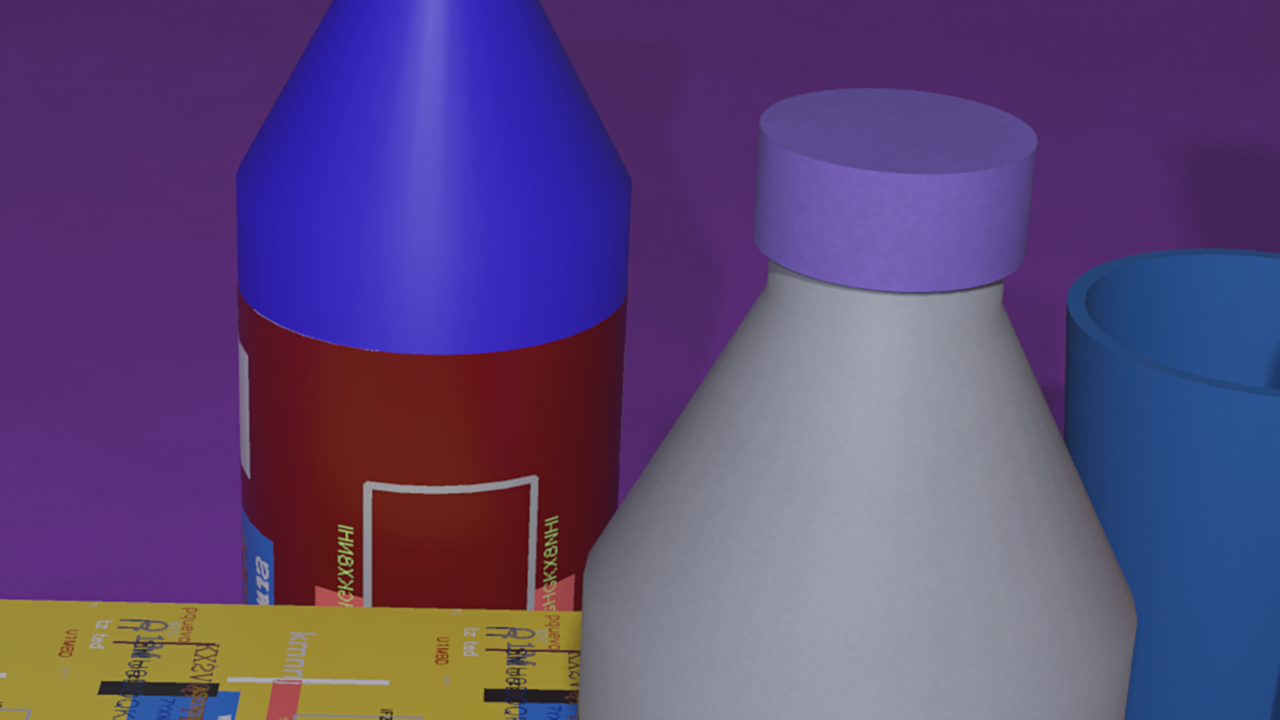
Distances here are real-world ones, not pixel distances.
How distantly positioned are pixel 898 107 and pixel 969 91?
651 mm

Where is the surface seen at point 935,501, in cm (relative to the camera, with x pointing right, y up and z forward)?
(3.1, -1.5, 27.7)

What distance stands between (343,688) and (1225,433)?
0.142 metres

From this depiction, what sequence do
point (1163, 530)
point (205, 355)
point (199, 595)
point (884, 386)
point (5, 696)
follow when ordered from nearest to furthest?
point (884, 386) < point (5, 696) < point (1163, 530) < point (199, 595) < point (205, 355)

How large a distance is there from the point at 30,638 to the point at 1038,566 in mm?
180

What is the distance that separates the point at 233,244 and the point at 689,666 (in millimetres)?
497

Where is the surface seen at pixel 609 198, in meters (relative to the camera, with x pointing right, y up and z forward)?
(-0.005, 0.026, 0.420)

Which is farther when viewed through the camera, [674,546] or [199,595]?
[199,595]

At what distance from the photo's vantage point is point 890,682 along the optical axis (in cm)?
27.5

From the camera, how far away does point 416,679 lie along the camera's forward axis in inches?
15.43

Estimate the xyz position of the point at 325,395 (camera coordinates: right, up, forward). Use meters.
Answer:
(-0.050, -0.006, 0.416)

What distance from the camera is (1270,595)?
1.374ft

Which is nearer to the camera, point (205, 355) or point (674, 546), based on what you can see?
point (674, 546)

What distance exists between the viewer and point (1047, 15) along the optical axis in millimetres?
1032

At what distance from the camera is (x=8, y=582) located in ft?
1.847

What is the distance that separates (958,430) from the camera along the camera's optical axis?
0.914ft

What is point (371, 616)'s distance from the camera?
0.409 metres

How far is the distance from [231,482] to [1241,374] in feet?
0.826

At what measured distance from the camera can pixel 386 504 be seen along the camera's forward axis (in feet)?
1.376

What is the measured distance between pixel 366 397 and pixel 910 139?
155 millimetres

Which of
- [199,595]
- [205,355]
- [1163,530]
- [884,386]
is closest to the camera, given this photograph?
[884,386]

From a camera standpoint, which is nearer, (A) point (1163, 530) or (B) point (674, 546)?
(B) point (674, 546)

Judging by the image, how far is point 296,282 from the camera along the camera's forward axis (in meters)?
0.412
